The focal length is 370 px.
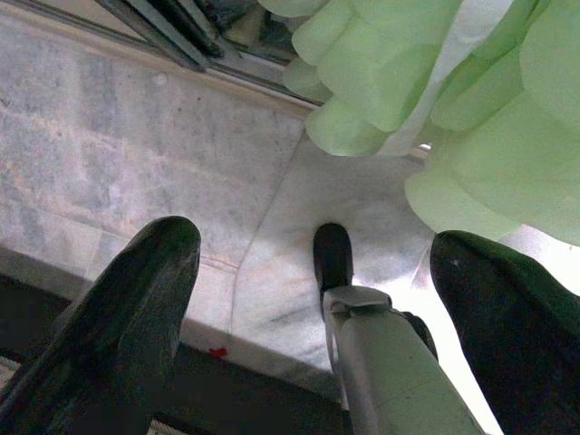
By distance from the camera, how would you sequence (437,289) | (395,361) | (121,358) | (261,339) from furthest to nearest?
(261,339)
(395,361)
(437,289)
(121,358)

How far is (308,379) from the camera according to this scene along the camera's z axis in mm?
694

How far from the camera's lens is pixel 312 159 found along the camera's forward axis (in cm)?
64.8

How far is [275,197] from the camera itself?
66.9 centimetres

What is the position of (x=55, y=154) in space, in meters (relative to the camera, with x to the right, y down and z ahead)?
(-0.464, -0.123, 0.721)

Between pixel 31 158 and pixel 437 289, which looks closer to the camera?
pixel 437 289

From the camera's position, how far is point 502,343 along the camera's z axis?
0.238ft

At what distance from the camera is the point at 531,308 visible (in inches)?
2.57

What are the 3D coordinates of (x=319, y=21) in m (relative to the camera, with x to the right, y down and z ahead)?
(0.018, -0.128, 0.240)

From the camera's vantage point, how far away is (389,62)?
0.23 meters

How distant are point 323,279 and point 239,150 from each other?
27.3 cm

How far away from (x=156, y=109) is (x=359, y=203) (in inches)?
16.08

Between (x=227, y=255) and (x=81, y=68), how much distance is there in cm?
44.7

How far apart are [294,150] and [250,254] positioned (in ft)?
0.68

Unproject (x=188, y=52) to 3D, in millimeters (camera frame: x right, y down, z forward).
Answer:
(-146, -234, 521)

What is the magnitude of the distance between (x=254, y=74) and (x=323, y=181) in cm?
21.4

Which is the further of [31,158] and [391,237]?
[31,158]

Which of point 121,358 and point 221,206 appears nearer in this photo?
point 121,358

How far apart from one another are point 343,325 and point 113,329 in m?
0.30

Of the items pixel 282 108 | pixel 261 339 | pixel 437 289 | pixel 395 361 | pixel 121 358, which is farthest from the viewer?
pixel 261 339

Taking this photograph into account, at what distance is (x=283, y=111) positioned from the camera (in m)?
0.64

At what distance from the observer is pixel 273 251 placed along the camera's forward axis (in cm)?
68.0

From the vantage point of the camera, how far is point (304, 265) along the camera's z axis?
0.68 m
